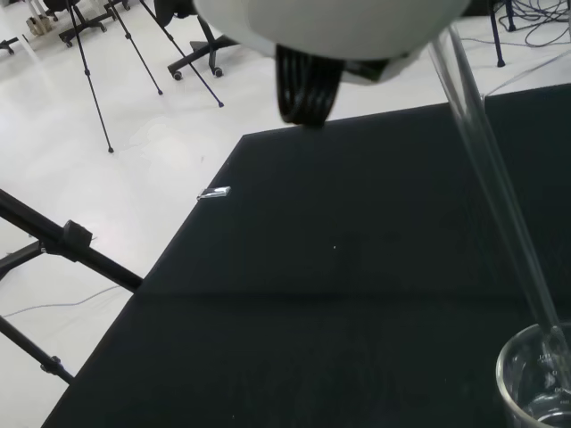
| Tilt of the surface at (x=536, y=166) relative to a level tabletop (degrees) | 0 |
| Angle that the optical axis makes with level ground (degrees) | 34 |
